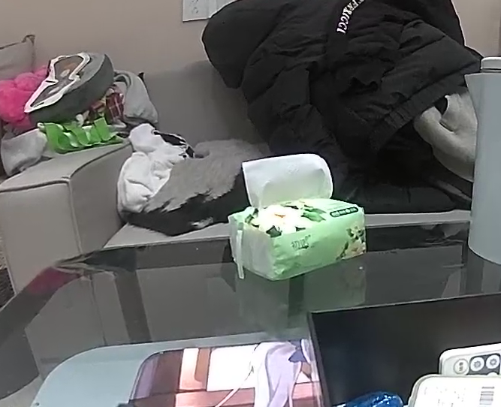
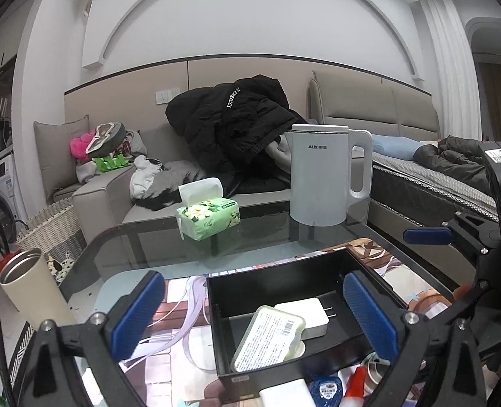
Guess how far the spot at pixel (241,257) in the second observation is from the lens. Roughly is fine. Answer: By my estimate, the spot at pixel (241,257) in the second observation is 0.38 metres from the camera.
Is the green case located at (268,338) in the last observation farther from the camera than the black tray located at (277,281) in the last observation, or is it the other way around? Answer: When the green case located at (268,338) in the last observation and the black tray located at (277,281) in the last observation are compared by camera distance, the farther is the black tray.
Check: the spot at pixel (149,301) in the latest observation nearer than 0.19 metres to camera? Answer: yes
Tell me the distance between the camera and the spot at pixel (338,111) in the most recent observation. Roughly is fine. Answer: The distance between the lens and the spot at pixel (338,111) in the most recent observation is 1.41 metres.
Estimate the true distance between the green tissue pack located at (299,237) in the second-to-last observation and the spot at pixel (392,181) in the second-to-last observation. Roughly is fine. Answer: The real-world distance between the green tissue pack located at (299,237) in the second-to-last observation and the spot at pixel (392,181) in the second-to-last observation is approximately 0.63 metres.
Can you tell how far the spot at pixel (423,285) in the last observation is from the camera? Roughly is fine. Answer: From the lens, the spot at pixel (423,285) in the last observation is about 0.24 metres away.
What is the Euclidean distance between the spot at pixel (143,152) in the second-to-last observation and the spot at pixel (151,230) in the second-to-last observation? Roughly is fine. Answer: The segment joining the spot at pixel (143,152) in the second-to-last observation and the spot at pixel (151,230) in the second-to-last observation has a length of 0.32 metres.
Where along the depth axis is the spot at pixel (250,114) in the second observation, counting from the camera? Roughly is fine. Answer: The distance between the lens and the spot at pixel (250,114) in the second observation is 0.94 metres.
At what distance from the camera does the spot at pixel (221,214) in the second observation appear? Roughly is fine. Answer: The camera's distance to the spot at pixel (221,214) in the second observation comes out to 0.45 metres.
